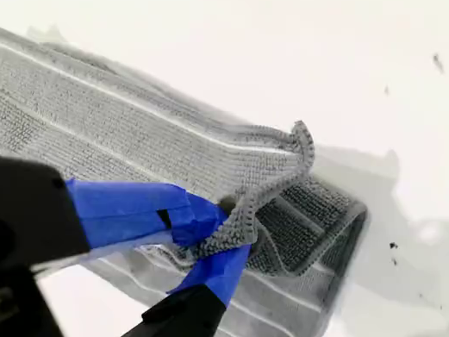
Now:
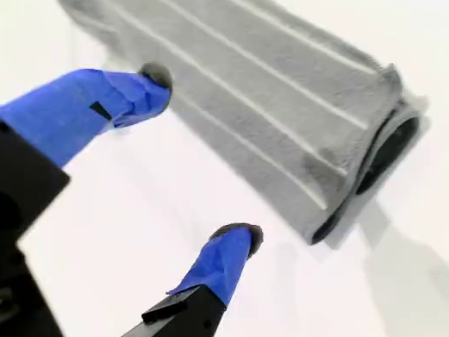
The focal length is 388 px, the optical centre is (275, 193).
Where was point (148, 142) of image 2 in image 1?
[91, 315]
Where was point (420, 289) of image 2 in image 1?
out of view
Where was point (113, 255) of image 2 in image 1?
out of view
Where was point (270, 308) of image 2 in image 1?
out of view
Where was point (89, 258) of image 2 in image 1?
out of view
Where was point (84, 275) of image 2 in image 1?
out of view
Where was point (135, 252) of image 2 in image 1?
out of view
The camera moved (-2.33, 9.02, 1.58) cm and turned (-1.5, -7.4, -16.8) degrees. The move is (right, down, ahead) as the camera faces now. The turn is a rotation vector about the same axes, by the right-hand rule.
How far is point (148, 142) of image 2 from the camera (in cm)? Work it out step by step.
Same point in image 1: (91, 315)
Lens distortion: small
Corrected for the turn = (91, 315) rotated by (1.5, 7.4, 16.8) degrees = (126, 250)
Disparity in y = 250 - 142 = 108 px
Pixels from centre = 250 - 193 = 57 px
Depth = (focal length · move down - pixels from centre · move ahead) / disparity = (388 · 9.02 - 57 · 1.58) / 108 = (3499.76 - 90.06) / 108 = 3409.7 / 108 = 31.6 cm
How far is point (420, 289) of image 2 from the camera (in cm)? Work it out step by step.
Same point in image 1: out of view, so can't triangulate
Depth by eye ≈ 20.1 cm
